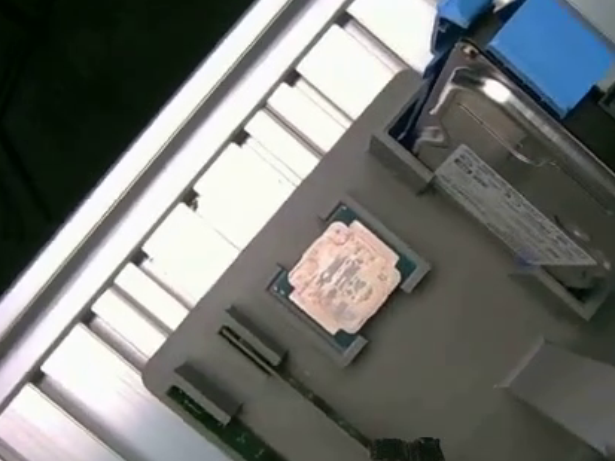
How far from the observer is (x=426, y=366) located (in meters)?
0.283

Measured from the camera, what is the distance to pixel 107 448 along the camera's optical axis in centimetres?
30.0

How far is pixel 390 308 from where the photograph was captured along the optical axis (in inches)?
11.25

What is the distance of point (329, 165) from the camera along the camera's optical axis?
0.968 ft

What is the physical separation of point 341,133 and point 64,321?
0.555 feet

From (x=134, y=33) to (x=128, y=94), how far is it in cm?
11.6

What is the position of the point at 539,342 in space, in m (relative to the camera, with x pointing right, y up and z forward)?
(0.116, -0.056, 0.279)

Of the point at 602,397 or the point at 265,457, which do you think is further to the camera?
the point at 265,457

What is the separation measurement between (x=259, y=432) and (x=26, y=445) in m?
0.120

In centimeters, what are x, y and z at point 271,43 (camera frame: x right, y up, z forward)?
(-1.7, 9.4, 30.9)

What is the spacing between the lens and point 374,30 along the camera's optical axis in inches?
11.97

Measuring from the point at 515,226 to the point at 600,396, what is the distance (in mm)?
73

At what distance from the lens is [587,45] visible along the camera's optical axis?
138 millimetres

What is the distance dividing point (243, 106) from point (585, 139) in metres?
0.198

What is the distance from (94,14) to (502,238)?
3.651 ft

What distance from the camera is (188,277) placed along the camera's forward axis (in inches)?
11.95

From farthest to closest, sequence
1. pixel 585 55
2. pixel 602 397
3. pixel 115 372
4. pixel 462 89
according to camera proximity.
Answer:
pixel 115 372 > pixel 602 397 > pixel 462 89 > pixel 585 55

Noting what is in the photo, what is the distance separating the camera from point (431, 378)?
0.282 m

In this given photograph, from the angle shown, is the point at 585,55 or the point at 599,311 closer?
the point at 585,55

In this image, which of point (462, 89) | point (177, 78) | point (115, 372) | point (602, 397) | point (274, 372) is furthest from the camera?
point (177, 78)

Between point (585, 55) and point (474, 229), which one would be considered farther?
point (474, 229)

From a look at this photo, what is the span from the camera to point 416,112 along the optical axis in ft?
0.770

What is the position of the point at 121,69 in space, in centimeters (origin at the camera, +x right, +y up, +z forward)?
(-34.4, 30.0, 116.4)
